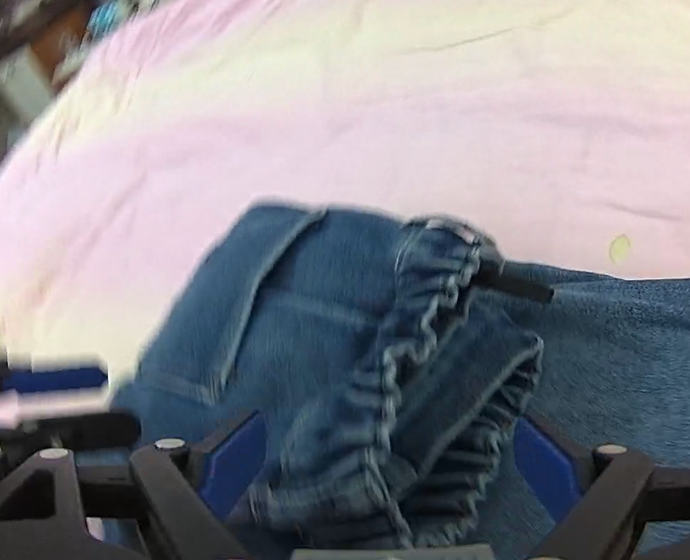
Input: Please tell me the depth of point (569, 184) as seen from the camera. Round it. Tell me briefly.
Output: Estimated at 35 cm.
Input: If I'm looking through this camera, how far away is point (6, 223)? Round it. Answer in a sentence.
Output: I'd estimate 70 cm.
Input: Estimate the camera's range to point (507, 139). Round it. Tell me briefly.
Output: 40 cm.
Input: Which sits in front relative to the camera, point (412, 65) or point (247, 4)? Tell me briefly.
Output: Closer: point (412, 65)
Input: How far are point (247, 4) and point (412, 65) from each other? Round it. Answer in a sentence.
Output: My estimate is 44 cm.
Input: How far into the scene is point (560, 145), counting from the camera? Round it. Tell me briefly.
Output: 37 cm from the camera.
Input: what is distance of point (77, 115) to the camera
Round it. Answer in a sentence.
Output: It's roughly 80 cm from the lens.
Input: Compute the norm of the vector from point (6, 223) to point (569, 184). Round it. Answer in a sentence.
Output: I get 76 cm.
